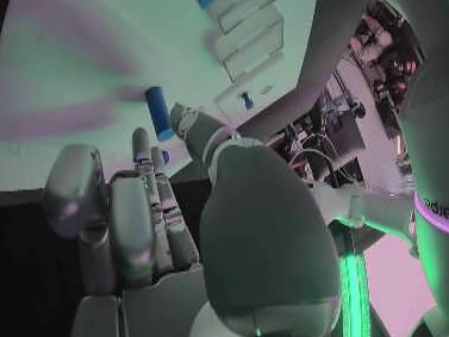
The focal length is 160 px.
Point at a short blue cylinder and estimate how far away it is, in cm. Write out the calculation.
Position in the image: (157, 107)
Opposite edges: (152, 87), (167, 140)
Size in the image = sqrt((167 - 152)**2 + (140 - 87)**2) = 55 px
True size ~ 4.3 cm
Distance from the camera = focal length * true size / size in the image = 160 * 4.3 / 55 = 12.5 cm
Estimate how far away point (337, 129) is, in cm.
115.8
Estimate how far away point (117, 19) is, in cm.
7.5
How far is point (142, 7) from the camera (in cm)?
7.7
